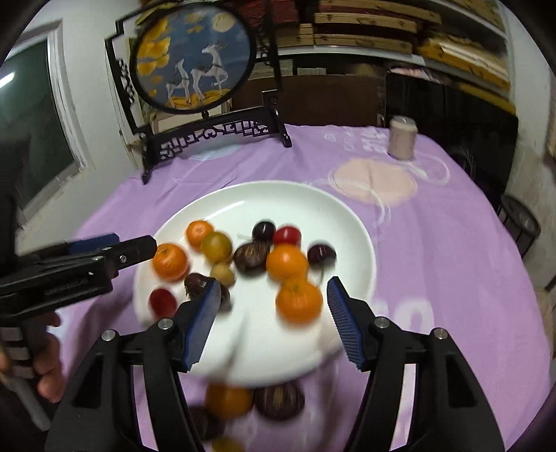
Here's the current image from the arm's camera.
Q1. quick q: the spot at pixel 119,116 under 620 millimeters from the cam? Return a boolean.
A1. False

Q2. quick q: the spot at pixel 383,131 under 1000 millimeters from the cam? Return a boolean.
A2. True

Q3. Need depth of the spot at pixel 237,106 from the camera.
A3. 1097 millimeters.

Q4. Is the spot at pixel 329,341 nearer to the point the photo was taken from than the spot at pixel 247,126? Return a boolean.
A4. True

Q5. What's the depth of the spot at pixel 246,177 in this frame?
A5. 387 millimeters.

